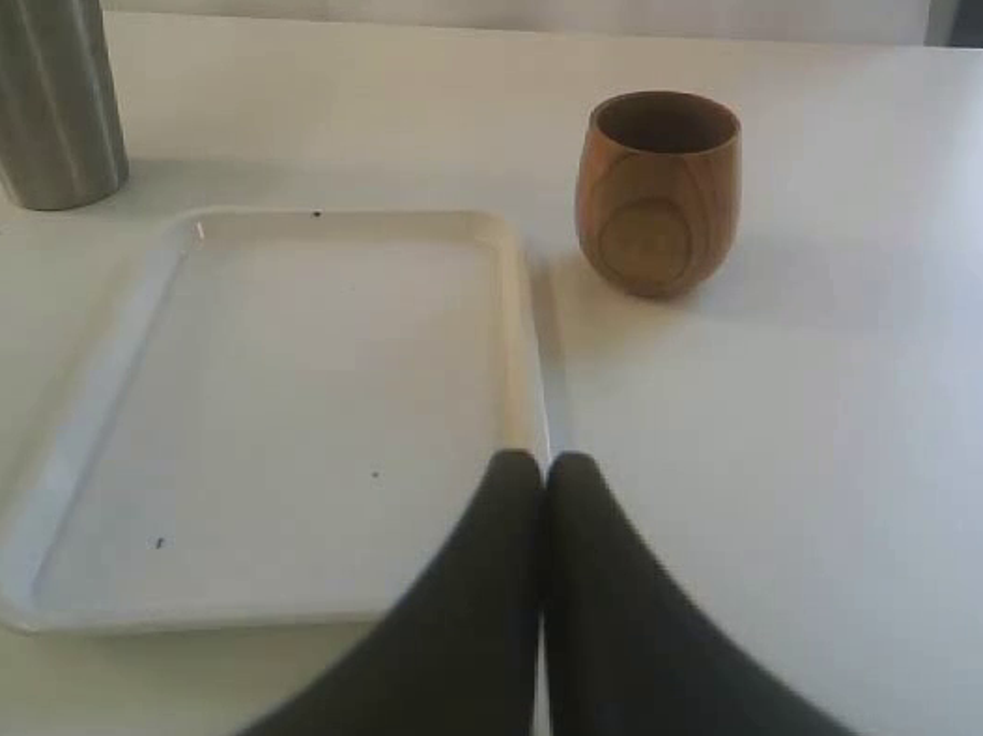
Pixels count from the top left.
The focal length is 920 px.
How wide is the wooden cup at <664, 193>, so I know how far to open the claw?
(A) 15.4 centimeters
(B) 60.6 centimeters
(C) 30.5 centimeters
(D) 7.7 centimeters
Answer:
D
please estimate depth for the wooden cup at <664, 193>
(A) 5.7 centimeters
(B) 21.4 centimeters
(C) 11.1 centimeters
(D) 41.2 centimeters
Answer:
D
